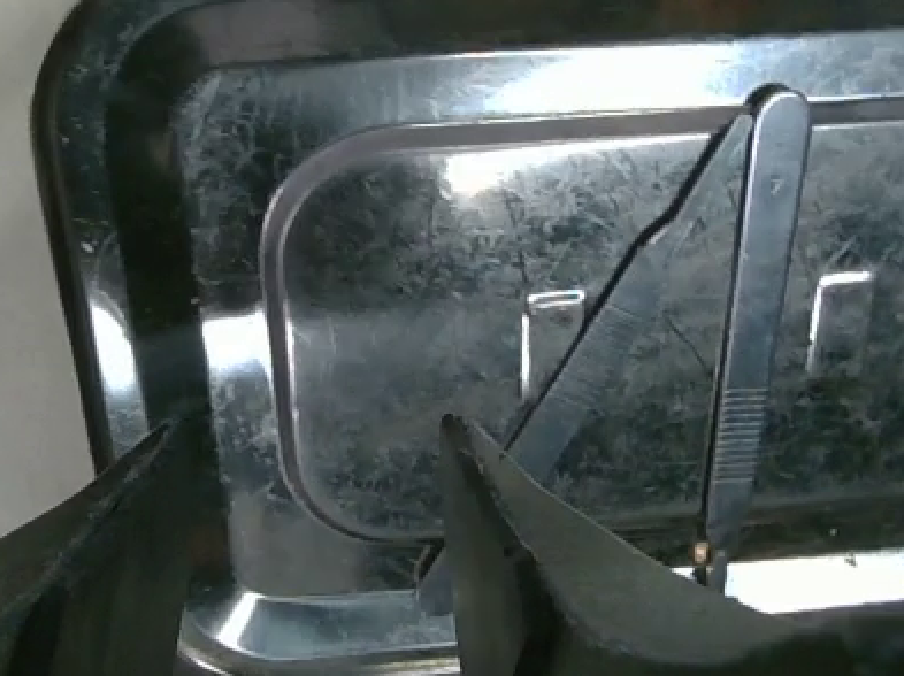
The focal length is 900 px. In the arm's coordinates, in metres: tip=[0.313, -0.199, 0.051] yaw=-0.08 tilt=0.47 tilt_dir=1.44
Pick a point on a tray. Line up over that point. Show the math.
Tray: at (353, 169)
Going straight down, the gripper lands at: (324, 344)
Offset right in the image ≈ 0.006 m
Offset up in the image ≈ 0.036 m
Image right, in the arm's axes = (cos(yaw), sin(yaw)) = (cos(-0.08), sin(-0.08)) = (0.997, -0.080)
Image up, in the arm's axes = (-sin(yaw), cos(yaw)) = (0.080, 0.997)
Move = offset right × image right + offset up × image up = 0.006 × (0.997, -0.080) + 0.036 × (0.080, 0.997) = (0.009, 0.035) m
Goal = tip + move = (0.313, -0.199) + (0.009, 0.035) = (0.322, -0.164) m
Distance to move = √(0.009² + 0.035²) = 0.036 m
Already lined up (within 0.02 m)? 0.036 ≥ 0.02, so no
